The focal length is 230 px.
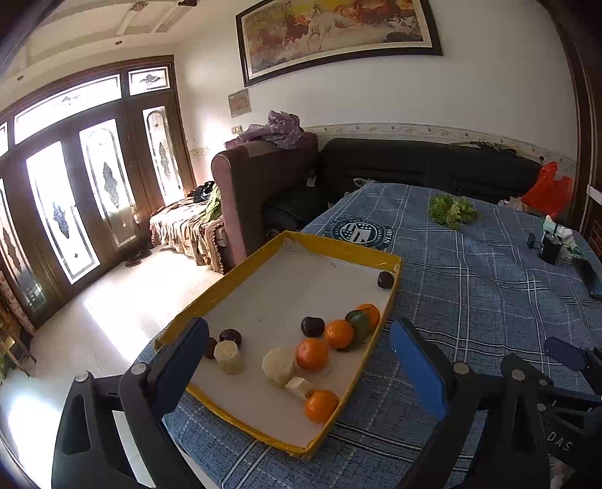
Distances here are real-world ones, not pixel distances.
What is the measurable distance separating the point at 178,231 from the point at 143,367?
2.182m

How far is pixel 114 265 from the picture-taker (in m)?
2.236

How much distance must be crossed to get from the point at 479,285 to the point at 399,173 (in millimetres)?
1346

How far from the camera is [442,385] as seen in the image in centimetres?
5.6

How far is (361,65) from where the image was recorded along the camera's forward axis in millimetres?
1330

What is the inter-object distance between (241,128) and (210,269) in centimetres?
160.0

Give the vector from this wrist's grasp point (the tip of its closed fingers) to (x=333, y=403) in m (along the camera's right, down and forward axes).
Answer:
(0.031, 0.102, 0.046)

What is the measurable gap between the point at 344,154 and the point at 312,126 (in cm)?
51.6

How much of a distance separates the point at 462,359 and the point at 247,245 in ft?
4.790

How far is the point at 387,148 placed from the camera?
144.8 cm

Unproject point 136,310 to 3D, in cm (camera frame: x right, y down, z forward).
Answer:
(-133.1, 47.0, 150.3)

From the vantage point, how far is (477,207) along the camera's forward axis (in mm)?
549

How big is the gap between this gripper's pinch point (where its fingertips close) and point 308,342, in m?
0.128

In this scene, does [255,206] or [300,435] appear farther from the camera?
[255,206]

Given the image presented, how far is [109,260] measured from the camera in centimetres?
216.9

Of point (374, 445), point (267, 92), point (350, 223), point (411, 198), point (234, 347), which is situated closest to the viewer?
point (374, 445)

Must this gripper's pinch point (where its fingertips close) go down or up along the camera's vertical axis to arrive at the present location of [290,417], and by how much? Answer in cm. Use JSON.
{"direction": "down", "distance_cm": 13.1}

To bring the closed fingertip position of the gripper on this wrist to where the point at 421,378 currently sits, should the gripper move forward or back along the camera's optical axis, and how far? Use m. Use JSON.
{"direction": "back", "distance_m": 0.061}

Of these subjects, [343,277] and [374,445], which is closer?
[374,445]

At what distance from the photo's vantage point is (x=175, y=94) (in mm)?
2378

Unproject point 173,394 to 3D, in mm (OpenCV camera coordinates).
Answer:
(-47, 53, 64)

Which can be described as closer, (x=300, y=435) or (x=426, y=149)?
(x=300, y=435)

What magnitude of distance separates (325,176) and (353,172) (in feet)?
0.734

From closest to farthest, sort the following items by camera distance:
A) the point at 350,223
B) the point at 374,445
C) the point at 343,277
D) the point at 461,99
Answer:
the point at 374,445
the point at 343,277
the point at 350,223
the point at 461,99

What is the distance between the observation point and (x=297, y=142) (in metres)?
1.445

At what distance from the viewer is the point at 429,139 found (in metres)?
1.386

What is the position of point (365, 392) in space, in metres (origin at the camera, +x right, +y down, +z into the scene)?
(0.070, 0.149, 0.208)
